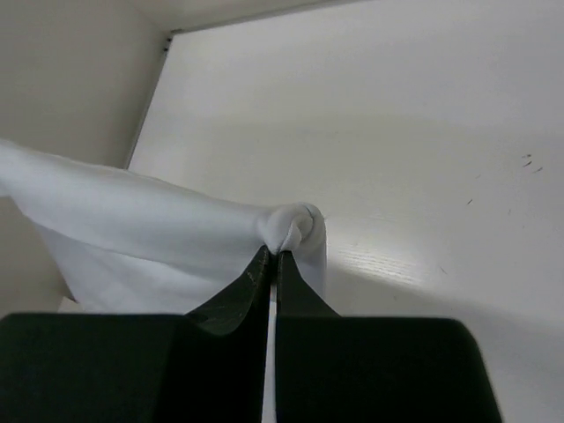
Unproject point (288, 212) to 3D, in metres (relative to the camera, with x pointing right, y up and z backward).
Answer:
(-0.001, -0.002, -0.145)

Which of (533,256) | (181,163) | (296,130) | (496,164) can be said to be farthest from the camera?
(181,163)

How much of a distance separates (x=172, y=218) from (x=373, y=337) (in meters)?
0.151

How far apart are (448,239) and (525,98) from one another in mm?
203

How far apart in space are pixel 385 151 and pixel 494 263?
0.208 m

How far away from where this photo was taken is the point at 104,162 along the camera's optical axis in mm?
855

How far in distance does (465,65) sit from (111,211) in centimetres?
49.4

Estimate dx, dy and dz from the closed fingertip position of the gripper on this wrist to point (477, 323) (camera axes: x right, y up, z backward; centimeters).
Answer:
(22.8, -11.7, -25.6)

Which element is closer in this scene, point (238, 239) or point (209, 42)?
point (238, 239)

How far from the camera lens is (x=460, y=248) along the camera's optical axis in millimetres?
432

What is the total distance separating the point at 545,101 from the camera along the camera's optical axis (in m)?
0.422

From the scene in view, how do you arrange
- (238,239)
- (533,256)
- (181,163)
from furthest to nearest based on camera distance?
(181,163)
(533,256)
(238,239)

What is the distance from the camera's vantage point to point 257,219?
0.479 feet

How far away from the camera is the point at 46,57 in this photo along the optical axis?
2.357 ft

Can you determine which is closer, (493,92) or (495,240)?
(495,240)

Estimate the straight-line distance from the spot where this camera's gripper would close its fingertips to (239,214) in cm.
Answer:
2.3

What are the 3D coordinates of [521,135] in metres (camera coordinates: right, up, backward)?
(0.289, 0.092, -0.427)

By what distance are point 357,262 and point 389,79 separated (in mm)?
283

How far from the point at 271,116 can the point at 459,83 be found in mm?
309

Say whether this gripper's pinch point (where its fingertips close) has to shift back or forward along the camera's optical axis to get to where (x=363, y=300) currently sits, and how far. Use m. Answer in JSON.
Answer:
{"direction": "forward", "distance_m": 0.326}

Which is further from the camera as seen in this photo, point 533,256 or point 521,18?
point 521,18

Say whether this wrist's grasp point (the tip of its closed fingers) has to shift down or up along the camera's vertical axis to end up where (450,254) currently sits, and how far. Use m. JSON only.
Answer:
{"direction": "down", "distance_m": 0.038}

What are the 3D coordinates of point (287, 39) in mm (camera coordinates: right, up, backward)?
(-4, 323, -654)

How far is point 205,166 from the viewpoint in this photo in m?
0.683

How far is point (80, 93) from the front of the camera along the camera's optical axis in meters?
0.784

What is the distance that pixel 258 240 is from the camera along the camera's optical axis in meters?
0.148

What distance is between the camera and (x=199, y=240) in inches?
6.63
